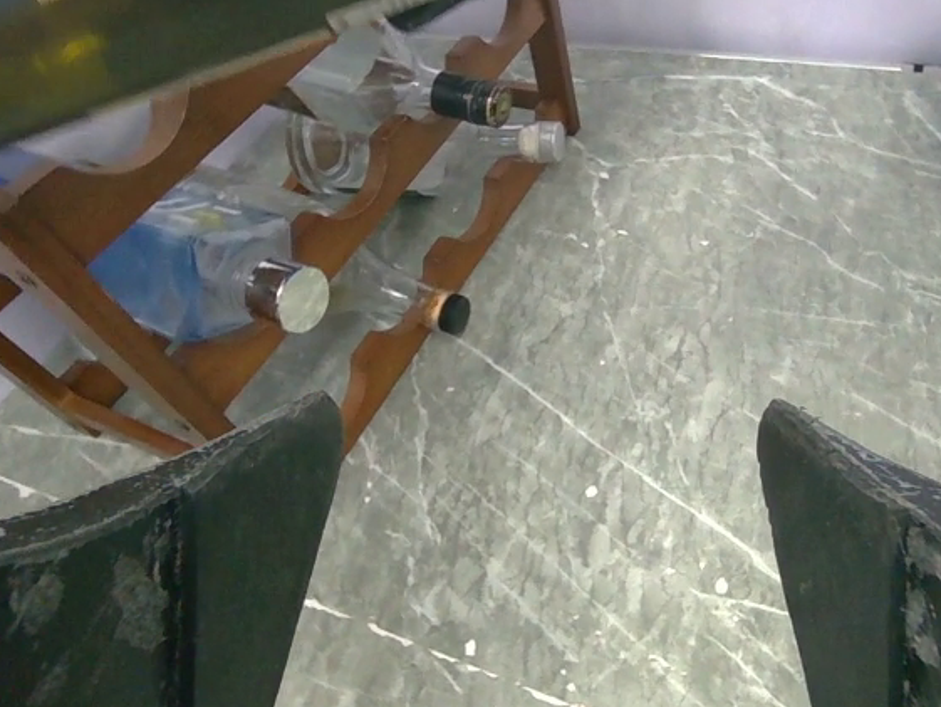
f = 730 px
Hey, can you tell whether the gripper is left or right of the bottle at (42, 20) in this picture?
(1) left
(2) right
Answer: (2)
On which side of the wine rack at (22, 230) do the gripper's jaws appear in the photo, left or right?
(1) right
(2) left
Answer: (1)
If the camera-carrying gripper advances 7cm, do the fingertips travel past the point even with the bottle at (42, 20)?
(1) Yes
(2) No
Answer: (2)
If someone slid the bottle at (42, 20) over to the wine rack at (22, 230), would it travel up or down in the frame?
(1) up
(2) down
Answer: (2)
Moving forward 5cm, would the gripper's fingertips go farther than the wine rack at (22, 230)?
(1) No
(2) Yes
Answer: (1)
